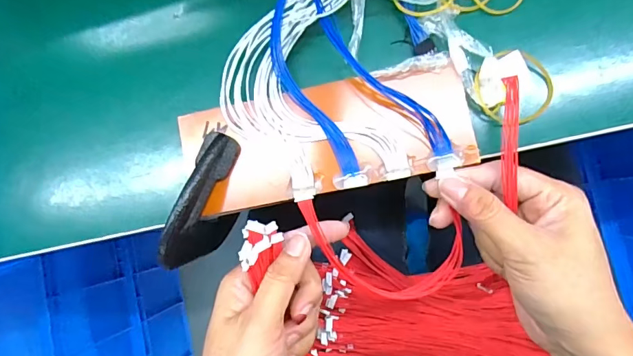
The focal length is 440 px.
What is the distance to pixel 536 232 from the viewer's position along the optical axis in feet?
0.82

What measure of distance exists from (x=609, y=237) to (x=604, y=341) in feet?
2.00

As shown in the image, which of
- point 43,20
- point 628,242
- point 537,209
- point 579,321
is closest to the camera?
point 579,321

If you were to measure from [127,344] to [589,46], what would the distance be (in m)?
0.84

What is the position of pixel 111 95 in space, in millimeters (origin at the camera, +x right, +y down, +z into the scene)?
(-229, -92, 489)

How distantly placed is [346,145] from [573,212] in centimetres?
14.1

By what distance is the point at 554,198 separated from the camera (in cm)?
26.5

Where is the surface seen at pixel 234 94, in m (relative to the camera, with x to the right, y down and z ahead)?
(-0.057, -0.058, 0.305)

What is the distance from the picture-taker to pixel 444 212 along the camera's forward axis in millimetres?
285

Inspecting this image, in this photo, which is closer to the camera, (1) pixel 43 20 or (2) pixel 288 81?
(2) pixel 288 81

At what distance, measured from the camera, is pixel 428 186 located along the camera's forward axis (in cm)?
28.9

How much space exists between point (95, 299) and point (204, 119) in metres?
0.59

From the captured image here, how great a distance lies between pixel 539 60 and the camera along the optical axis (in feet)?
0.96

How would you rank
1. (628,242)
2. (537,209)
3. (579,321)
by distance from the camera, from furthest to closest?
(628,242), (537,209), (579,321)

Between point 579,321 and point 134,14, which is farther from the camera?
point 134,14

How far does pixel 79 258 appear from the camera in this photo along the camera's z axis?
717 millimetres

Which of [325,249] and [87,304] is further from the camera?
[87,304]

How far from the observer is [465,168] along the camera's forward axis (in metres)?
0.28

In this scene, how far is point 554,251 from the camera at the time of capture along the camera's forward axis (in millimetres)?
246

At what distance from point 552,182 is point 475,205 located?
0.174 feet

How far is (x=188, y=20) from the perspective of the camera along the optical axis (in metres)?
0.51

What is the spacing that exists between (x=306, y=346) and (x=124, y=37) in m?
0.38

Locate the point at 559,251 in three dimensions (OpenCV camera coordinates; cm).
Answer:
(13.7, 4.1, 24.7)
